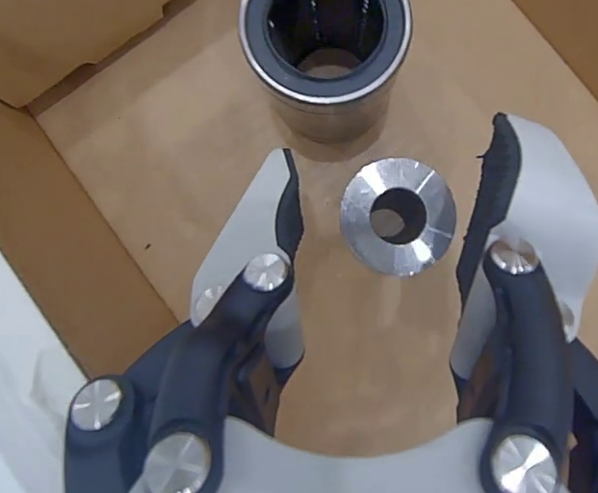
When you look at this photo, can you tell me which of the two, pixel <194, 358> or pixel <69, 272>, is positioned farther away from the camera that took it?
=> pixel <69, 272>
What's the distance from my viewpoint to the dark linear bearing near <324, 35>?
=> 163 mm
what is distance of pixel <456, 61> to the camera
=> 186 mm
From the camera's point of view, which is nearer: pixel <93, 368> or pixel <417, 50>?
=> pixel <93, 368>
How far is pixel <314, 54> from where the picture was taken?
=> 181 mm
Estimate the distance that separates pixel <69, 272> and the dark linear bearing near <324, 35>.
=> 118 mm
